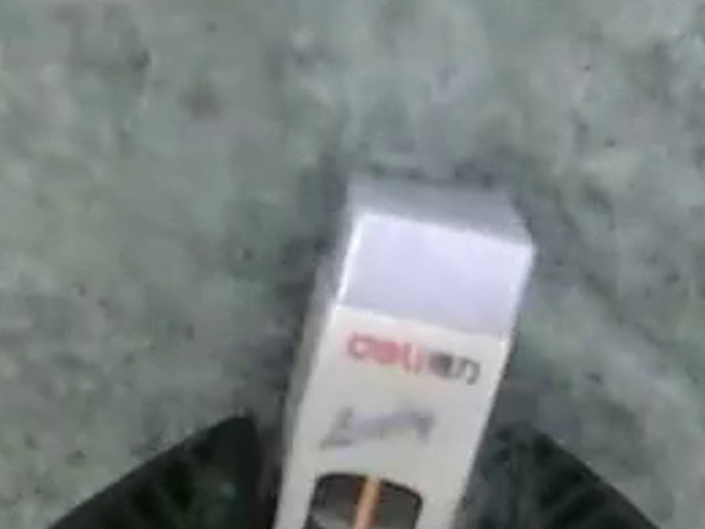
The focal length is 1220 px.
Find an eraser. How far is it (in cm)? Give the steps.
Pixel: (424, 278)
Edges: (283, 473), (454, 518)
Span in the image = √((454 − 283)² + (518 − 473)²) = 177 px
Actual span ≈ 1.7 cm
Distance from the camera = focal length × actual span / span in the image = 1220 × 1.7 / 177 = 11.7 cm
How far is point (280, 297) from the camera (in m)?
0.12
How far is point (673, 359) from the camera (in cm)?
11.8
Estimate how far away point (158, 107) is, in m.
0.11
